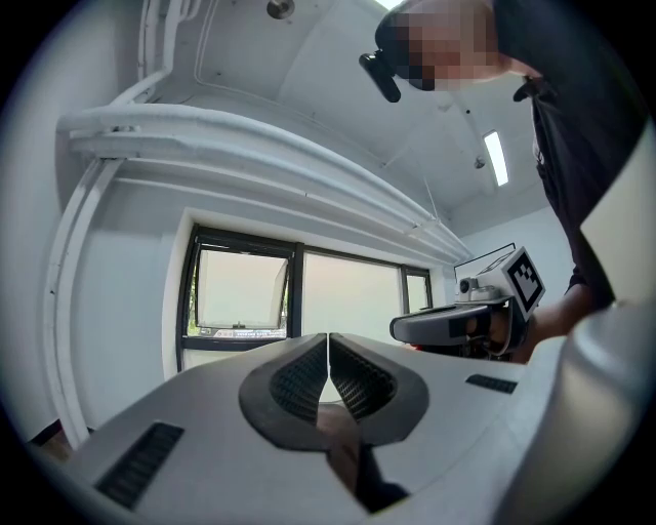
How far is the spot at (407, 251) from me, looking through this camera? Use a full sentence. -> Relative to the camera, the spot at (407, 251) sits at a depth of 197.4 centimetres.
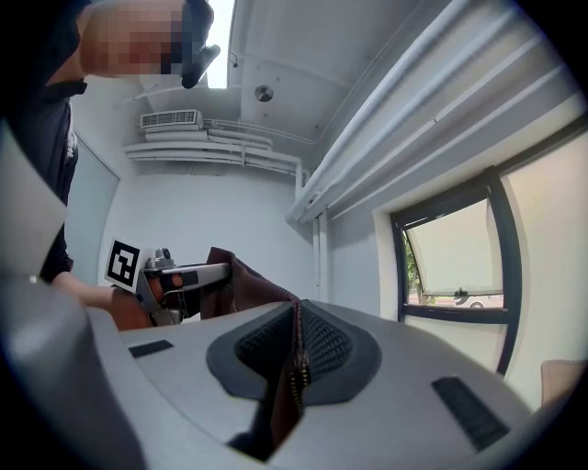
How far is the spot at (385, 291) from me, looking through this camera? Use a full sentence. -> Relative to the camera, the spot at (385, 291) sits at a depth of 101.7 centimetres.
